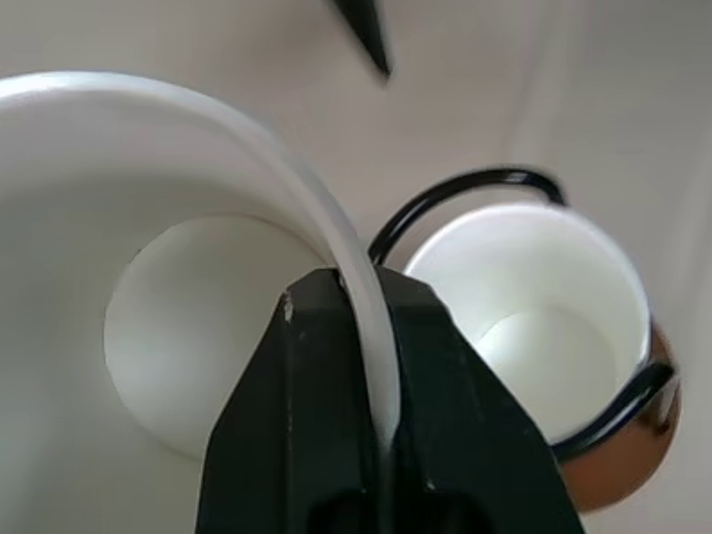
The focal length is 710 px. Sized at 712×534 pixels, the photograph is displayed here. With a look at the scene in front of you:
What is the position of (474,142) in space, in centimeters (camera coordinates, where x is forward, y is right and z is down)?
(35.6, 5.7, -6.2)

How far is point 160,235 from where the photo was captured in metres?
0.129

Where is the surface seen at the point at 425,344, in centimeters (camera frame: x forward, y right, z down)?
(7.1, 0.7, 0.8)

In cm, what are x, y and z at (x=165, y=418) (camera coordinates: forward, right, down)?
(13.4, -3.7, 2.9)

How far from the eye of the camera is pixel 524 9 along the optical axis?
369 millimetres

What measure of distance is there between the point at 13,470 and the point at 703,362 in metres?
0.269

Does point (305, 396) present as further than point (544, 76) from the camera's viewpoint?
No

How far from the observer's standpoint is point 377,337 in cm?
6.9

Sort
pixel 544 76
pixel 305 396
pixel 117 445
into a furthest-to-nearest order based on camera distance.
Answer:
pixel 544 76 > pixel 117 445 > pixel 305 396

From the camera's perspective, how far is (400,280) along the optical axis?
0.261ft

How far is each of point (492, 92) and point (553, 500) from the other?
0.322 m

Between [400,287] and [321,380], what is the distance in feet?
0.054

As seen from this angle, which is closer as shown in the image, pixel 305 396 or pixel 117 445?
pixel 305 396

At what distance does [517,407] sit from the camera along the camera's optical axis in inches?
2.63

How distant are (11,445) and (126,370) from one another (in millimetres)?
32

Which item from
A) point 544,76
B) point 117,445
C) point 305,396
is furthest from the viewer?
point 544,76

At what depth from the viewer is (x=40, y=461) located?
0.359 feet

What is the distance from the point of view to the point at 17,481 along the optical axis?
10.2 cm

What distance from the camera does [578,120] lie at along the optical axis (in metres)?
0.343

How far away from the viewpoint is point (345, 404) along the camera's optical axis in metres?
0.064

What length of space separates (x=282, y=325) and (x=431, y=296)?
16mm

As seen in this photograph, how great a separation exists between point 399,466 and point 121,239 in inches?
3.02
